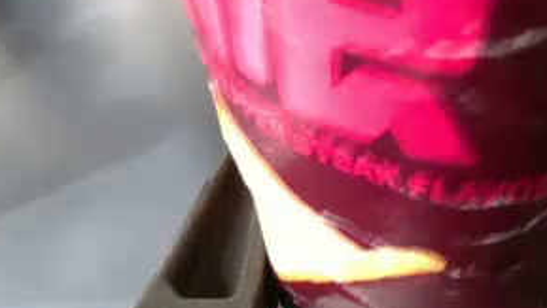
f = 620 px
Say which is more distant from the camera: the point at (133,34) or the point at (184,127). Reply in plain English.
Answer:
the point at (133,34)
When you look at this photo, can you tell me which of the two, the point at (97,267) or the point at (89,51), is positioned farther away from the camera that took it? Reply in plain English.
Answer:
The point at (89,51) is deeper.
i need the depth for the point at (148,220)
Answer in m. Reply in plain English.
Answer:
Roughly 0.205 m from the viewpoint.
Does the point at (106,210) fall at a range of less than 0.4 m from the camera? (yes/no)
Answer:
yes
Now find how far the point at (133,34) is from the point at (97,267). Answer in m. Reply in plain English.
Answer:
approx 0.108 m
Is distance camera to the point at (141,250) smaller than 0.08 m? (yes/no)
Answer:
no
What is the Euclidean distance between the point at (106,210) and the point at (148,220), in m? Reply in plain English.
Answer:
Best guess: 0.015 m.
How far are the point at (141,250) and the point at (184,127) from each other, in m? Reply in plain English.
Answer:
About 0.050 m, straight-line.
